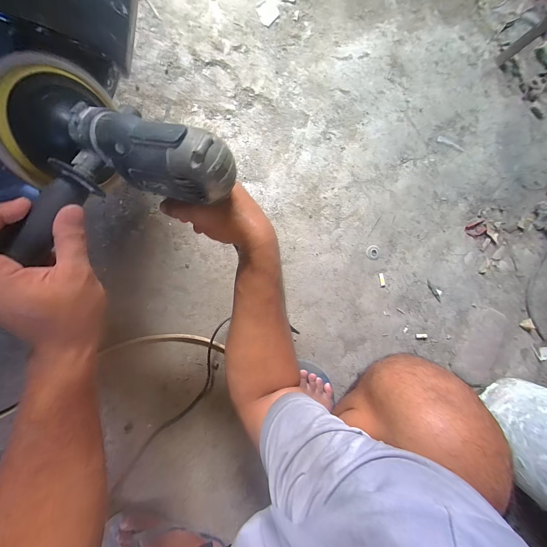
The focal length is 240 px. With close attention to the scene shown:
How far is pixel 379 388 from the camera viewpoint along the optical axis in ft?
0.841

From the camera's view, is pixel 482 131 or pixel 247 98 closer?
pixel 247 98

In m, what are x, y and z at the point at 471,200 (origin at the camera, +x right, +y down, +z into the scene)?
(0.540, -0.199, 0.644)

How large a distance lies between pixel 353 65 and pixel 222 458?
1039 millimetres

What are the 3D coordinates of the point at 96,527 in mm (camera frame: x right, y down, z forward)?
(-170, 244, 227)

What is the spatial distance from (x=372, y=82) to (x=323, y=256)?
471 mm

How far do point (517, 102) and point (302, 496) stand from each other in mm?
1032

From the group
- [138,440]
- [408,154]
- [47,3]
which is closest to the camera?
[47,3]

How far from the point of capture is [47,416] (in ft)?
0.685

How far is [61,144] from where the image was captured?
25.3cm

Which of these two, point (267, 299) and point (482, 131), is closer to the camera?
point (267, 299)

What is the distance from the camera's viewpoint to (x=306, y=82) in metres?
0.601

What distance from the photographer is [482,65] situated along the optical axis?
25.37 inches

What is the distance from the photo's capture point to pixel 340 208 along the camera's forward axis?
2.007 feet

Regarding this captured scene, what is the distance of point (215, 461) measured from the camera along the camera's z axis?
571 millimetres

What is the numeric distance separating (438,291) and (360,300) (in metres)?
0.215

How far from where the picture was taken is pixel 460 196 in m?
0.640

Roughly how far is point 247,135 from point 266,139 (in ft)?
0.158

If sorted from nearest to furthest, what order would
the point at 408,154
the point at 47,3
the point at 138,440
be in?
the point at 47,3 < the point at 138,440 < the point at 408,154

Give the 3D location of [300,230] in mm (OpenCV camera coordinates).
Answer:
(70, -110, 603)

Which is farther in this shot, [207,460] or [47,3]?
[207,460]

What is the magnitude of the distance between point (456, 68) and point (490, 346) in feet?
2.431

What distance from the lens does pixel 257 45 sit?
589mm
